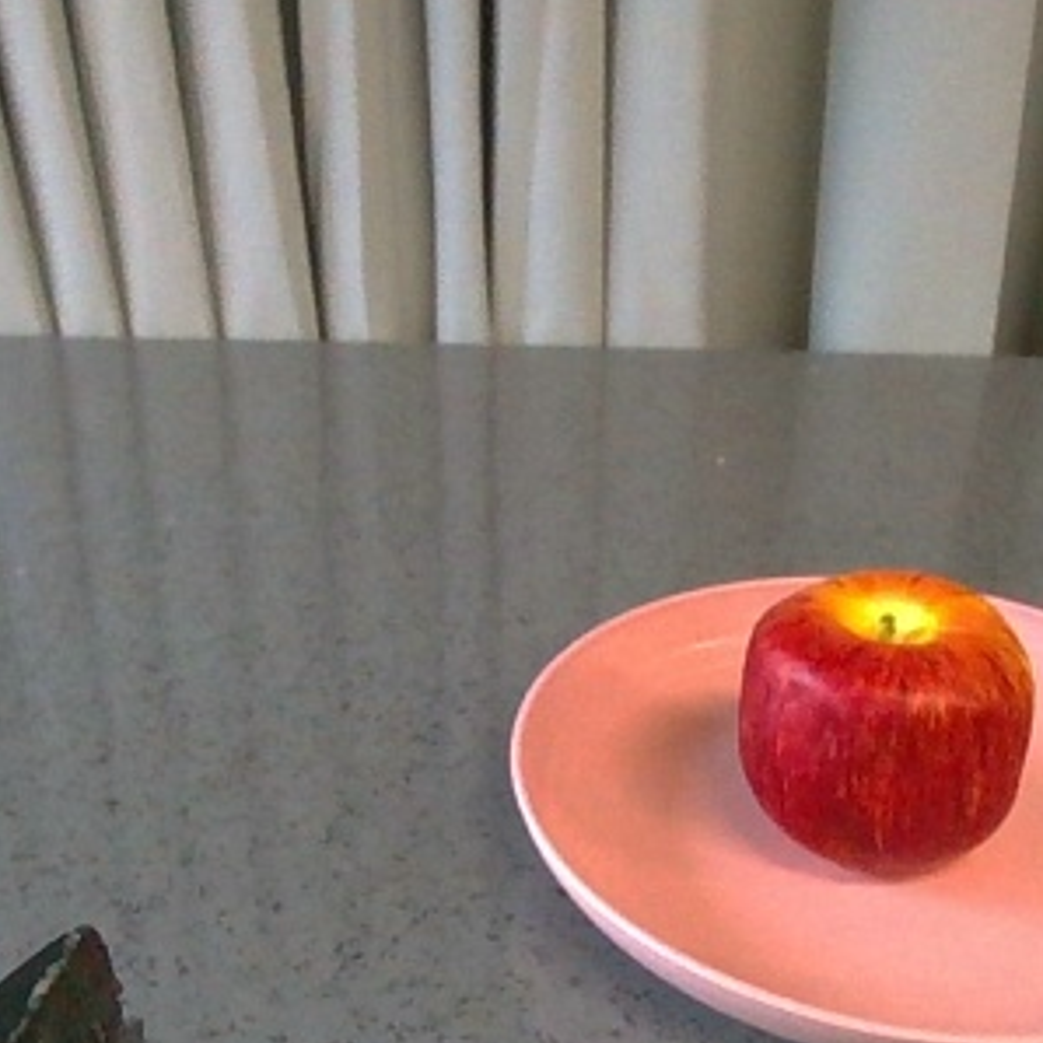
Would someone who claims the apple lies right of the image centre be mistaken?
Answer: no
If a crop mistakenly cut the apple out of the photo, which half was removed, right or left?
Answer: right
